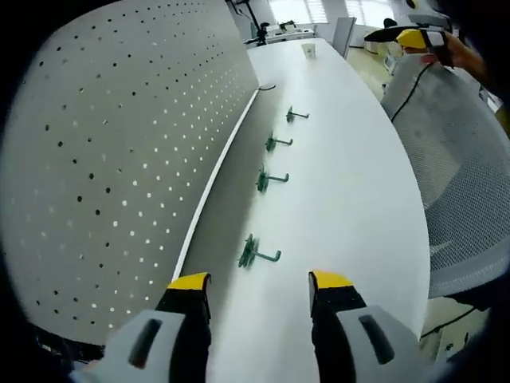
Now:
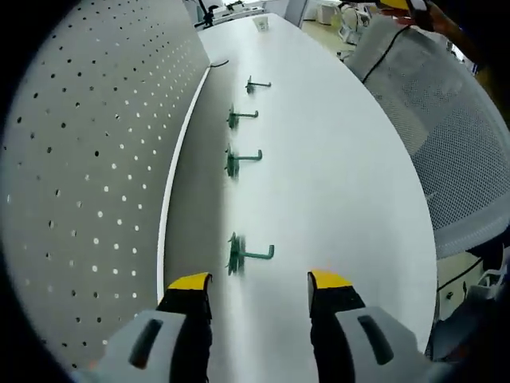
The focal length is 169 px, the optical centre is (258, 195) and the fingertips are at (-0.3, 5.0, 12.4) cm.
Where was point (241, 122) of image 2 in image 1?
[277, 147]
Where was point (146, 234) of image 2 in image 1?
[173, 236]
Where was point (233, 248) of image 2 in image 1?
[247, 246]
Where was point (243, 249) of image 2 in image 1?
[256, 249]
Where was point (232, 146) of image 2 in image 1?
[265, 166]
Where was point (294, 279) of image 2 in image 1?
[296, 282]
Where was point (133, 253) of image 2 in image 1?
[159, 249]
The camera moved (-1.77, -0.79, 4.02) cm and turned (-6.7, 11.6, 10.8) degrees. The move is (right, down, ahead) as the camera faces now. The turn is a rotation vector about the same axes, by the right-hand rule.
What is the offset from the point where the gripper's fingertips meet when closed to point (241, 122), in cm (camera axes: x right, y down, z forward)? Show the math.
In image 1: (277, 147)
Lens distortion: too large to triangulate
Estimated depth ~ 24.3 cm
Right of the camera ~ -2.6 cm
Down from the camera ~ -11.2 cm
Offset = (right, down, depth) - fingertips = (-2.6, -11.2, 24.3) - (-0.3, 5.0, 12.4) = (-2.3, -16.2, 11.9) cm
Between the fingers? no
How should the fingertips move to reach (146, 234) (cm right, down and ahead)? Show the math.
In image 1: (173, 236)
Lens distortion: too large to triangulate
Estimated depth ~ 16.3 cm
Right of the camera ~ -13.3 cm
Down from the camera ~ 4.7 cm
Offset = (right, down, depth) - fingertips = (-13.3, 4.7, 16.3) - (-0.3, 5.0, 12.4) = (-13.0, -0.3, 3.9) cm
Between the fingers? no
